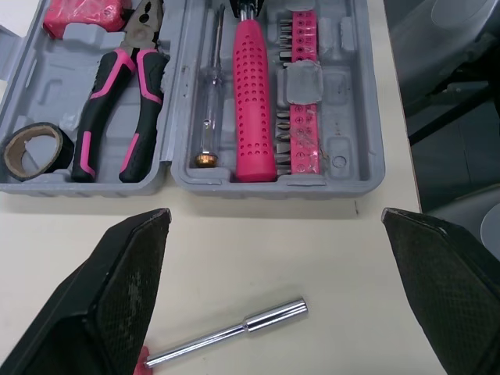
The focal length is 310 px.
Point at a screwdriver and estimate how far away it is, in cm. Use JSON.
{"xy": [255, 167], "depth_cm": 17.8}
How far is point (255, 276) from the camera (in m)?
0.179
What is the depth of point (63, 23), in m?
0.236
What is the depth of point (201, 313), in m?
0.175
